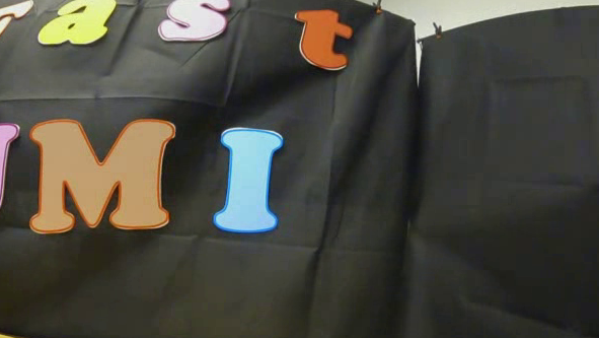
How far from the camera would you say the point at (326, 253) is in m? Just the number. 0.880
Tell me the distance between the point at (365, 153) and the point at (90, 181). Measure in m. Just the number. 0.748
Find the depth of the point at (492, 152). Measure in m. Just the number. 0.857
